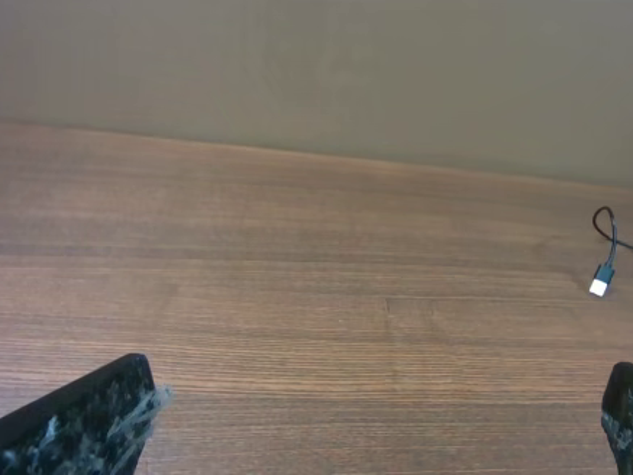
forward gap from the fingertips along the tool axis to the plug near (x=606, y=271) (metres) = 0.312
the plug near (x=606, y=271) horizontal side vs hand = right
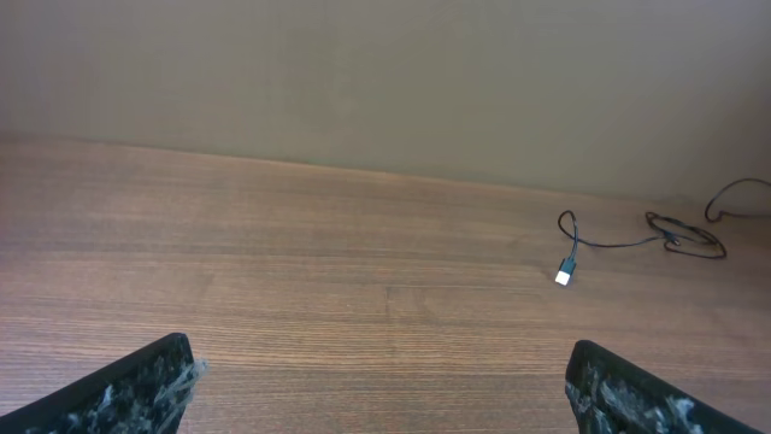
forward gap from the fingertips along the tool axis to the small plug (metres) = 0.316
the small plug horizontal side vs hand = right
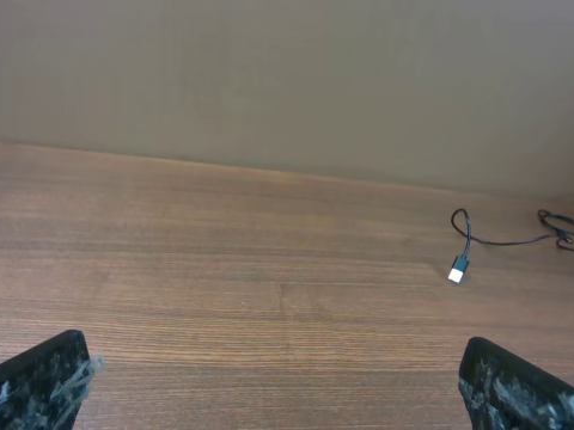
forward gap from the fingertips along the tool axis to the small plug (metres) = 0.312
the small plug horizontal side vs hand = right
